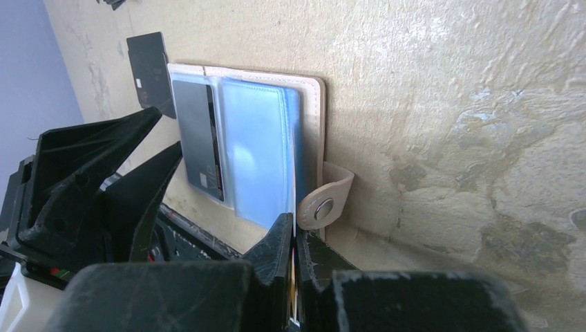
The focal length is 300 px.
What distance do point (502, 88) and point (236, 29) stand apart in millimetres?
137

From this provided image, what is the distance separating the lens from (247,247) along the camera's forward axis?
24.5 centimetres

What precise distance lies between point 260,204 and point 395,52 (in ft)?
0.405

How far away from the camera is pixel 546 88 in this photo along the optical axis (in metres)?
0.083

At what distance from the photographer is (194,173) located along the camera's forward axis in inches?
9.72

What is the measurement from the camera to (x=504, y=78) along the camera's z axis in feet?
0.291

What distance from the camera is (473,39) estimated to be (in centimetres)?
9.1

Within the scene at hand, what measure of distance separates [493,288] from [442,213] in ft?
0.299

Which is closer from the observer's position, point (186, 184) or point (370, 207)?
point (370, 207)

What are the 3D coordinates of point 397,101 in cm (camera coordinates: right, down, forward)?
(3.8, -2.6, 11.5)

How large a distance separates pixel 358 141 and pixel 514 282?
7.8cm

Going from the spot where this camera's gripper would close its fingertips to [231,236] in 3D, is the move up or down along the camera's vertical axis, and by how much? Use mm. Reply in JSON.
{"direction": "down", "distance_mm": 31}

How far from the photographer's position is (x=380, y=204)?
136mm

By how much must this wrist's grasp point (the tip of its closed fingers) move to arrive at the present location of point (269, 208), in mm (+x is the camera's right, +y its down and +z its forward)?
(-16, -2, 41)

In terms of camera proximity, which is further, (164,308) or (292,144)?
(292,144)

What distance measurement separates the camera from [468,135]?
10.1 cm

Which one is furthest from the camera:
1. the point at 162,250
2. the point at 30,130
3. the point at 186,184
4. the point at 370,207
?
the point at 30,130

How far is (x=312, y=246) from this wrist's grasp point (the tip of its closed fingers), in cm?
5.2

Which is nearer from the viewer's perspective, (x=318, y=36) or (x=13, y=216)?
(x=318, y=36)

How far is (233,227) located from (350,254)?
0.124 m

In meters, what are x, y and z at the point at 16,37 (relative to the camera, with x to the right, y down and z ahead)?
(-0.512, -0.242, 0.541)

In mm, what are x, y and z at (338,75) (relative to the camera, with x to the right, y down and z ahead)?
(18, -41, 131)

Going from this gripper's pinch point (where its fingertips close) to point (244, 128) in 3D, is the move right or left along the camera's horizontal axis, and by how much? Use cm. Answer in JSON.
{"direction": "left", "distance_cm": 3.0}

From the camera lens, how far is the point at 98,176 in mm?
194

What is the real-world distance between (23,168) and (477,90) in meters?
0.265

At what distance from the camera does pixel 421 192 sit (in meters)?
0.120

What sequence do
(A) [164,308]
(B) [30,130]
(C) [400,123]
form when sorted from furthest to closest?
(B) [30,130] → (C) [400,123] → (A) [164,308]
